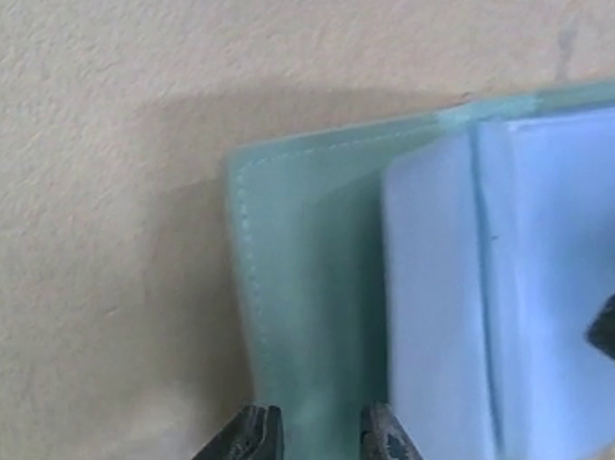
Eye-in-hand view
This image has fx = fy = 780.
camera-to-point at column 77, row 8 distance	15.1 centimetres
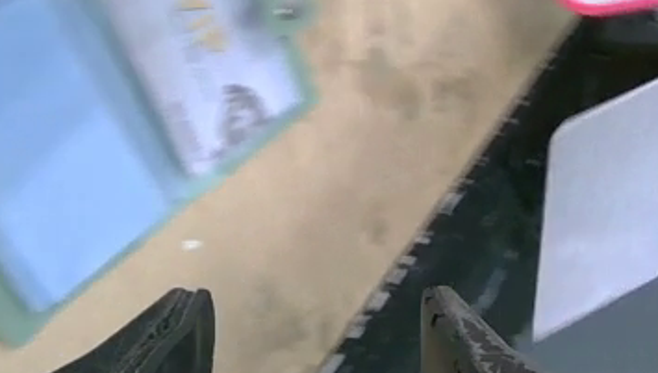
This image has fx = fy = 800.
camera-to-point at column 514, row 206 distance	46.2 centimetres
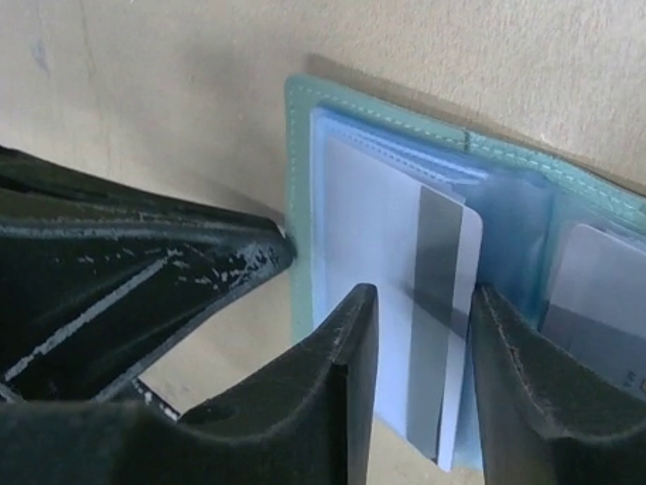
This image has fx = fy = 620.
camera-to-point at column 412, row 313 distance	16.2 centimetres
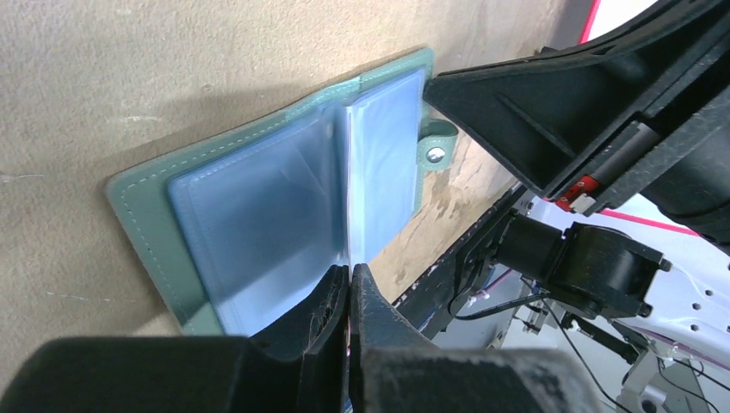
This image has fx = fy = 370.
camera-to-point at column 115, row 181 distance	9.7 centimetres
